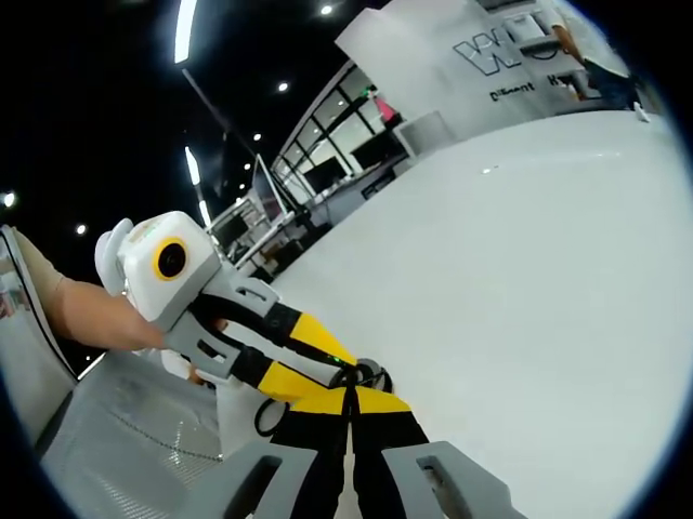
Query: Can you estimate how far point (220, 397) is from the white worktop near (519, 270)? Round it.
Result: About 38 centimeters
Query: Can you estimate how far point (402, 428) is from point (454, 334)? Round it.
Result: About 10 centimeters
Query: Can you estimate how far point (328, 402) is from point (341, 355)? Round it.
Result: About 6 centimeters
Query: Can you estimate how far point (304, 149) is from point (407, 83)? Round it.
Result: About 285 centimeters
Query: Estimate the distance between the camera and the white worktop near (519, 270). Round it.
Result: About 14 centimeters
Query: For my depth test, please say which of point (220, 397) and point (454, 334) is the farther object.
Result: Point (220, 397)
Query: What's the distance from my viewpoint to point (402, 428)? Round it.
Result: About 7 centimeters
